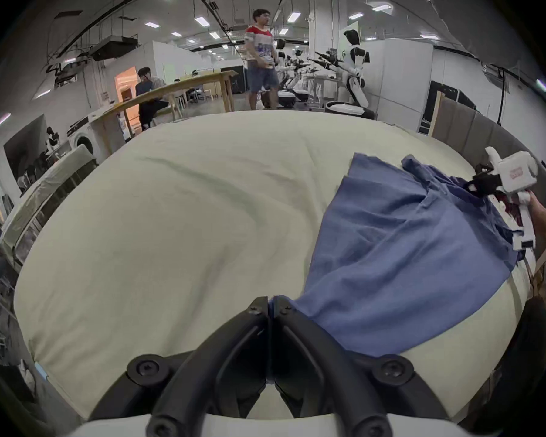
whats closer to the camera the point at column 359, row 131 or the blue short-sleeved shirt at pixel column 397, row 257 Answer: the blue short-sleeved shirt at pixel column 397, row 257
